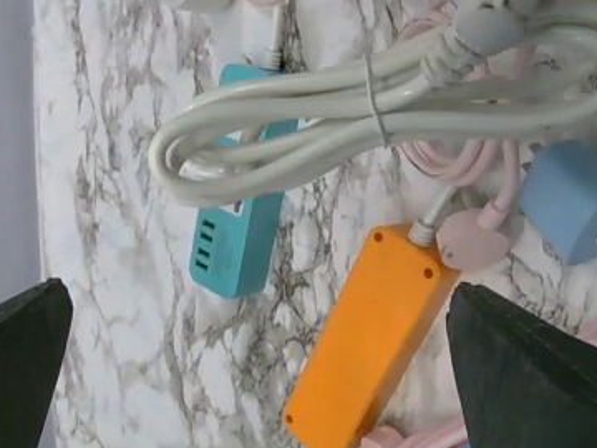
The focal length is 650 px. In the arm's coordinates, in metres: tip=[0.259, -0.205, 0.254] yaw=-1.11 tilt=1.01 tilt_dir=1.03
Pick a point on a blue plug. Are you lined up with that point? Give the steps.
Blue plug: at (574, 196)
Spot straight below the gripper: (564, 233)
Offset right in the image ~ 0.004 m
Offset up in the image ~ 0.018 m
Image right, in the arm's axes = (cos(yaw), sin(yaw)) = (cos(-1.11), sin(-1.11)) = (0.445, -0.896)
Image up, in the arm's axes = (-sin(yaw), cos(yaw)) = (0.896, 0.445)
Move = offset right * image right + offset up * image up = 0.004 * (0.445, -0.896) + 0.018 * (0.896, 0.445) = (0.018, 0.004) m
Goal = tip + move = (0.259, -0.205) + (0.018, 0.004) = (0.277, -0.201) m
Length of the move = sqrt(0.018**2 + 0.004**2) = 0.018 m
Lined up (within 0.02 m)? 0.018 < 0.02, so yes
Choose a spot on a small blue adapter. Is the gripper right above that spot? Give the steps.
Small blue adapter: at (231, 253)
Spot straight below the gripper: (564, 233)
Offset right in the image ~ -0.220 m
Offset up in the image ~ -0.026 m
Image right, in the arm's axes = (cos(yaw), sin(yaw)) = (cos(-1.11), sin(-1.11)) = (0.445, -0.896)
Image up, in the arm's axes = (-sin(yaw), cos(yaw)) = (0.896, 0.445)
Move = offset right * image right + offset up * image up = -0.220 * (0.445, -0.896) + (-0.026) * (0.896, 0.445) = (-0.121, 0.186) m
Goal = tip + move = (0.259, -0.205) + (-0.121, 0.186) = (0.138, -0.019) m
Length of the move = sqrt((-0.121)**2 + 0.186**2) = 0.222 m
Lined up (within 0.02 m)? 0.222 >= 0.02, so no
